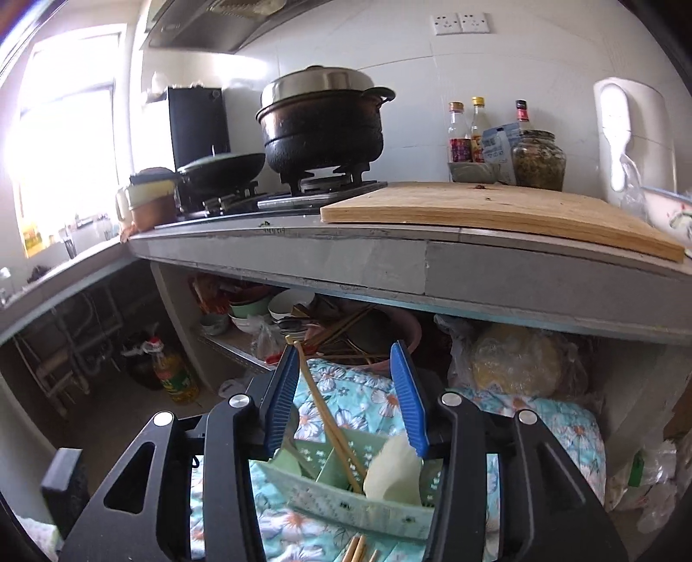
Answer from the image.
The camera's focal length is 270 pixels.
- Does the camera see the spot at [498, 232] at a greater distance than the spot at [270, 177]? Answer yes or no.
= No
- Is it the case that the spot at [262, 478] lies farther from the camera than the spot at [517, 162]? Answer yes or no.
= No
- What's the distance from my viewpoint to the spot at [319, 435] (cm)?
= 34.1
- So how far away from us is the spot at [369, 509] in this picture (cm)?
= 16.4
- Give the depth of the spot at [315, 83] relative to the camera. I need it in cm.
= 39.5
